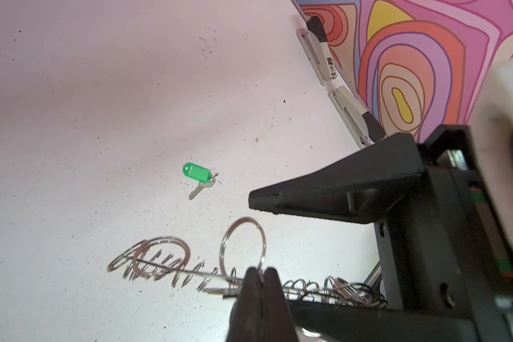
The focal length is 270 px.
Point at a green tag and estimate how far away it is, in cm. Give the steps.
Pixel: (194, 172)
Endpoints: (183, 167), (210, 178)
Size in pixels = sqrt((210 - 183)^2 + (178 - 167)^2) = 29 px
Actual size ≈ 4.8 cm
Distance from the camera = focal length * actual size / size in pixels = 270 * 4.8 / 29 = 44.7 cm
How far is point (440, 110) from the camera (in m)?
0.625
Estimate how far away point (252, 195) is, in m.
0.138
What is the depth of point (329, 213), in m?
0.147
